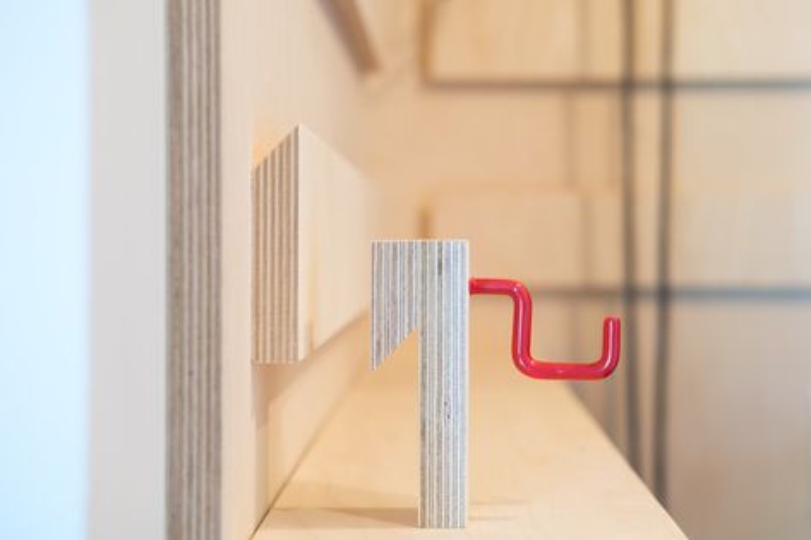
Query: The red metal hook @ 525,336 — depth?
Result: 0.533 meters.
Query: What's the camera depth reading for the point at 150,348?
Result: 0.485 meters.
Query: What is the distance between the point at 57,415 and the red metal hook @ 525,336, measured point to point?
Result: 0.170 meters.
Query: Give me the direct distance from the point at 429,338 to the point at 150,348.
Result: 0.098 meters.
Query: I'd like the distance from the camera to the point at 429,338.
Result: 0.511 meters.
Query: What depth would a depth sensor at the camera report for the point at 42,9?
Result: 0.478 meters.
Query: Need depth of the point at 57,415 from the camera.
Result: 0.481 meters.
